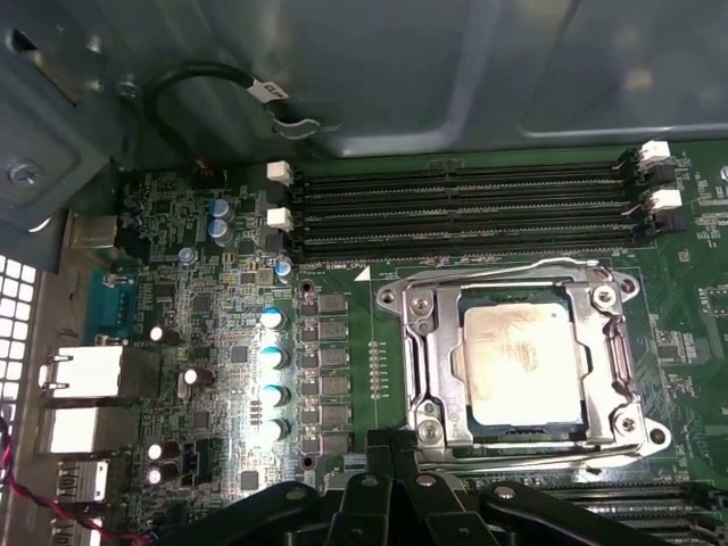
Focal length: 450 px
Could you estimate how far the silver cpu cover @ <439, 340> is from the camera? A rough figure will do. Approx. 17cm
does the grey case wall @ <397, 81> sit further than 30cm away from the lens No
